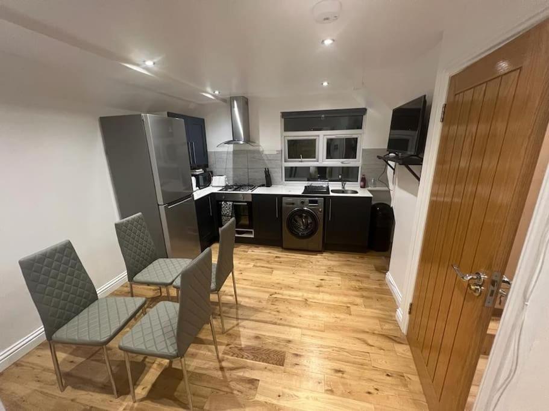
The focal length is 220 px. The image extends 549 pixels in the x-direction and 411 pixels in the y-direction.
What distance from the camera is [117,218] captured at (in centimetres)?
266

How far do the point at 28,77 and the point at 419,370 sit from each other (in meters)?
3.69

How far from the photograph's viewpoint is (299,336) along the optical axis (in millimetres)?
1905

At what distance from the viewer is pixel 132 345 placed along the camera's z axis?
1.31 m

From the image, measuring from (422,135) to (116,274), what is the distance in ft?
11.5

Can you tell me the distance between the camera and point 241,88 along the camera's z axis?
2.92 m

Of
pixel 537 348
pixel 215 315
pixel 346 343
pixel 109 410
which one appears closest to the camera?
pixel 537 348

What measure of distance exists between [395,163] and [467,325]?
5.38 feet

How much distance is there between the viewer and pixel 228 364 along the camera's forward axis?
167 centimetres

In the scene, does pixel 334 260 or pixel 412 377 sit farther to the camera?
pixel 334 260

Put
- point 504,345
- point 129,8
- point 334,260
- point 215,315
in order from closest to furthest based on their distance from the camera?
point 504,345 → point 129,8 → point 215,315 → point 334,260

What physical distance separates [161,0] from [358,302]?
9.05ft

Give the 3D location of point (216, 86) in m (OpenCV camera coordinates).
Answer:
(-0.73, -1.51, 2.78)

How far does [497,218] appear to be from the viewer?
86 centimetres

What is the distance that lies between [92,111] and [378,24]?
2.72 meters

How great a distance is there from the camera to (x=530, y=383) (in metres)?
0.68

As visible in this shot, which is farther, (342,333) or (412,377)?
(342,333)

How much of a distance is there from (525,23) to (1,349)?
357cm

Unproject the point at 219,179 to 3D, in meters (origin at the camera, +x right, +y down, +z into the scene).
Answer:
(-0.96, -0.46, 3.84)

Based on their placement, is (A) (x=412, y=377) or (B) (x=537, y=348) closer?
(B) (x=537, y=348)

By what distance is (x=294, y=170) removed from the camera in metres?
3.83

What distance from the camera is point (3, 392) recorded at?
151 cm

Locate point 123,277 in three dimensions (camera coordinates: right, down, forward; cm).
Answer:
(-187, 90, 272)
